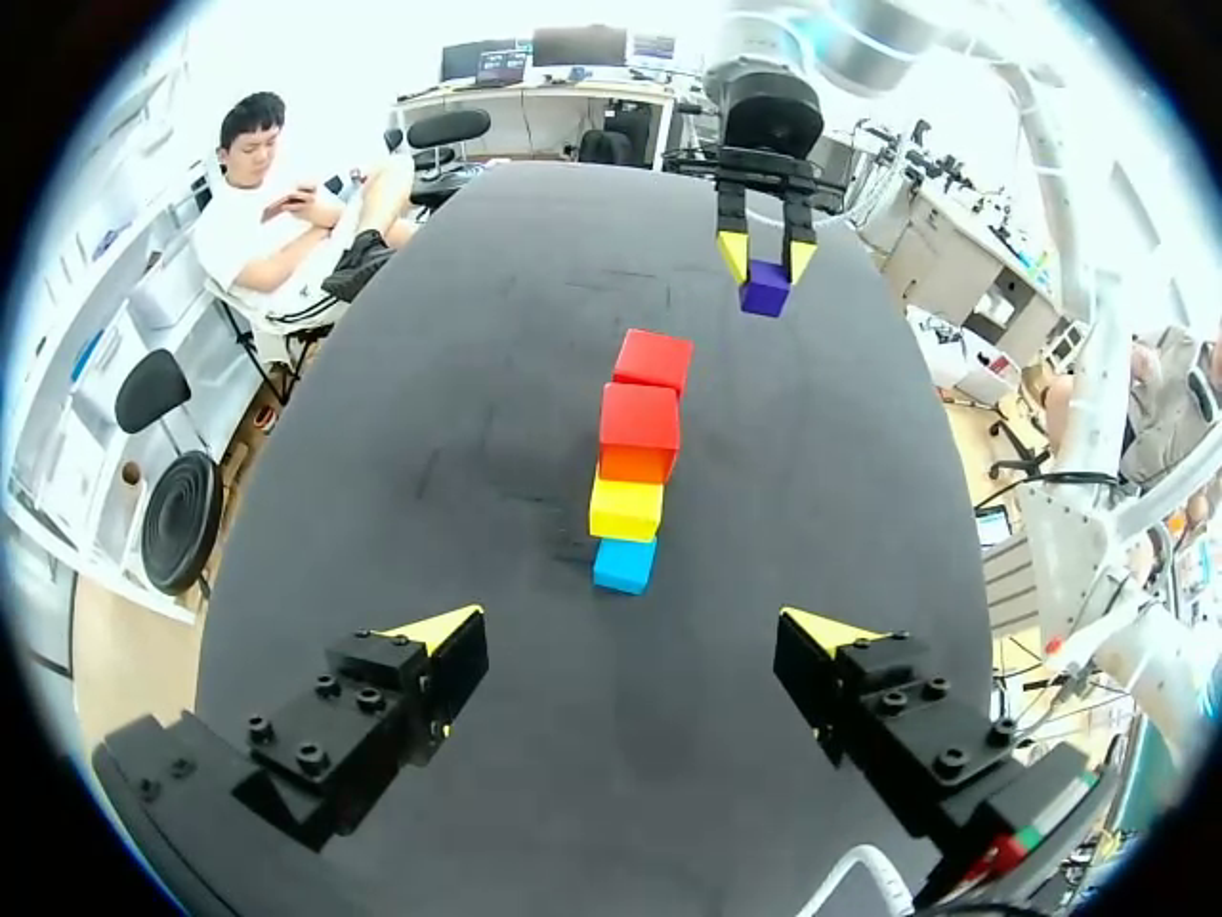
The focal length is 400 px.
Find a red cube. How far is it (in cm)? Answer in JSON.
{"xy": [655, 358], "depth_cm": 17.5}
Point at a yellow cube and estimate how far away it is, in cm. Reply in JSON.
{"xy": [625, 507], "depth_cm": 17.1}
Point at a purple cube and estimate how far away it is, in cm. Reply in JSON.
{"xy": [766, 291], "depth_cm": 25.7}
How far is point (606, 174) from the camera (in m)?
0.549
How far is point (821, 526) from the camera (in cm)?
27.8
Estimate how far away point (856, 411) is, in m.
0.339
